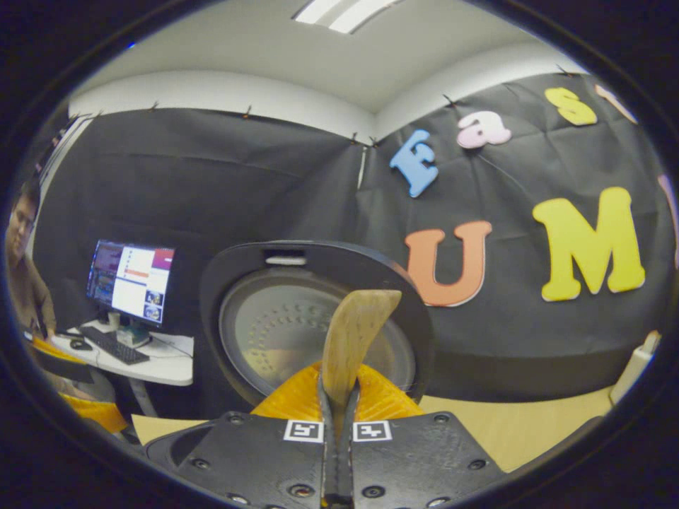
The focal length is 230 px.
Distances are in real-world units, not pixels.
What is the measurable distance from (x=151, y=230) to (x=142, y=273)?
532mm

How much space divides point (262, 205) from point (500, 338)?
1.12m

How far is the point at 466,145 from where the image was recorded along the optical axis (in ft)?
2.52

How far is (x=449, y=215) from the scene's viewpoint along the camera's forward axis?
788 mm

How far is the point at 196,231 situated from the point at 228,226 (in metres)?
0.20

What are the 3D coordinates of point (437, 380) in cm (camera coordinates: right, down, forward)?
(32.9, 46.0, 60.8)

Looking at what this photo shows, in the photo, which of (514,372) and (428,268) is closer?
(514,372)

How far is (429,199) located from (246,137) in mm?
1027

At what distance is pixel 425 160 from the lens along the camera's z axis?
0.95 meters

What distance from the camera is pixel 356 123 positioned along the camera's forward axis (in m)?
2.03

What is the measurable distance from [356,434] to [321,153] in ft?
4.54

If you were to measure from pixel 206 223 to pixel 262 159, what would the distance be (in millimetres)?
473

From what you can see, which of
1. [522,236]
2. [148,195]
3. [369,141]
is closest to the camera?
[522,236]

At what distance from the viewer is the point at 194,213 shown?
102.6 cm

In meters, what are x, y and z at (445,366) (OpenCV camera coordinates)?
(0.347, 0.396, 0.606)

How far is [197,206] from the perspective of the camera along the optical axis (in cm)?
103.1

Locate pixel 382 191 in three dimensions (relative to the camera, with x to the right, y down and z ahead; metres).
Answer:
(0.219, -0.368, 1.142)

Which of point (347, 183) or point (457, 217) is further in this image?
point (347, 183)

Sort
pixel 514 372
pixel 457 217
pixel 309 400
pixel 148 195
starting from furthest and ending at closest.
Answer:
pixel 148 195, pixel 457 217, pixel 514 372, pixel 309 400

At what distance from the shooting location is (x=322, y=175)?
3.921 feet

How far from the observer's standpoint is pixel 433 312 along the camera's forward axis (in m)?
0.72

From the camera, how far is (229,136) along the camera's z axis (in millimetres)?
1091

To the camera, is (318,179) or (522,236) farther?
(318,179)
